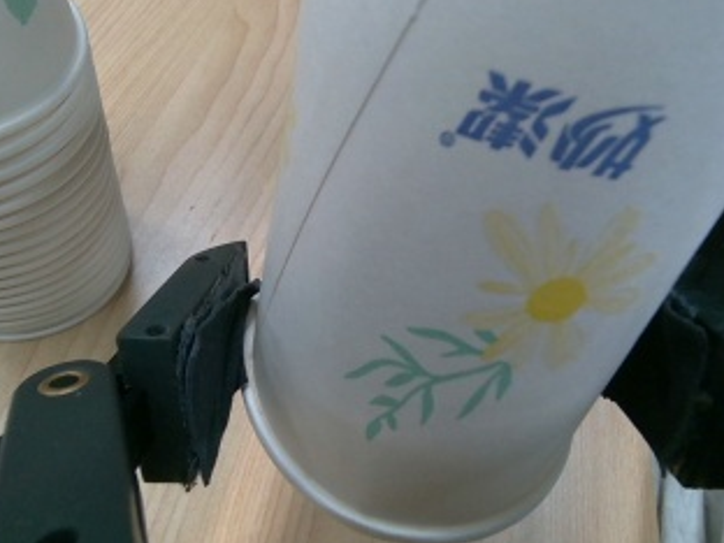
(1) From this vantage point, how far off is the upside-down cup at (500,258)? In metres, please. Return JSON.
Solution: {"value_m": 0.057}
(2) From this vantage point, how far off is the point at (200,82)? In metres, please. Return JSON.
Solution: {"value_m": 0.260}
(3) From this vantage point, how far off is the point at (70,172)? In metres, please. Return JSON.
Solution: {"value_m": 0.135}
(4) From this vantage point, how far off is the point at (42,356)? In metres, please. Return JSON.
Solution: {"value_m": 0.175}
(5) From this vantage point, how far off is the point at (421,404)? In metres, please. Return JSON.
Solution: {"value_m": 0.071}
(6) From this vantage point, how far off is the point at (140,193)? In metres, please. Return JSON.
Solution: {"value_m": 0.218}
